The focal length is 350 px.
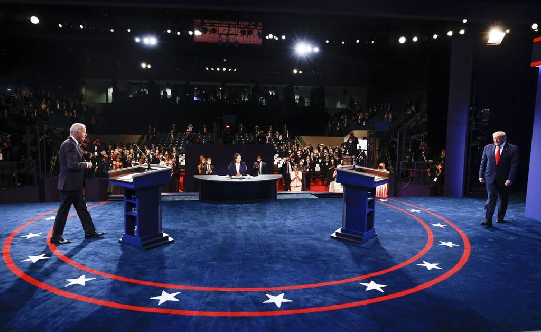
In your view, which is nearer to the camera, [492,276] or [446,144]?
[492,276]

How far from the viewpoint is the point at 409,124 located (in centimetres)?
2041

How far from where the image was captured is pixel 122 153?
15406 millimetres

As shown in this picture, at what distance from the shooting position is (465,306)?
3.79m

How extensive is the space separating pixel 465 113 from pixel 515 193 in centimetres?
311

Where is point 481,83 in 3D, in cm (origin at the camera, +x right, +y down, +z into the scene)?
(647, -253, 1085)

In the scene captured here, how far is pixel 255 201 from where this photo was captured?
9438mm

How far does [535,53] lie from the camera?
23.6 ft

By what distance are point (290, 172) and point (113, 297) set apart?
30.2 ft

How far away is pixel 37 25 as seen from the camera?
16391 mm

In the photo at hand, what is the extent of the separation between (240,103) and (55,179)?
16.1 m

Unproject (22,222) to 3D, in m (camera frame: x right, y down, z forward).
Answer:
(-4.91, 1.11, 6.98)

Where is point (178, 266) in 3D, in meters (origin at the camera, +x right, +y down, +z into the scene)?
(-1.27, 1.38, 4.86)

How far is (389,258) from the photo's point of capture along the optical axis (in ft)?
17.2

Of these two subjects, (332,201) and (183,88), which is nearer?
(332,201)

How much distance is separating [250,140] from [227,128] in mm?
3964

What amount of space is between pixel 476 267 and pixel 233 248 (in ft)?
11.6

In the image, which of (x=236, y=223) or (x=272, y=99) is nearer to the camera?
(x=236, y=223)

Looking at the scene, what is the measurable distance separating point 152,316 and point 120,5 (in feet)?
21.6

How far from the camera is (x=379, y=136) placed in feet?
44.1

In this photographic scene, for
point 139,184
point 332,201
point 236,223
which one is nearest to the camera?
point 139,184

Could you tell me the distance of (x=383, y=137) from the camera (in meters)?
13.6

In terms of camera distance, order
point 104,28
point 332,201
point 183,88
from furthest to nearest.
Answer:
point 183,88 > point 104,28 > point 332,201
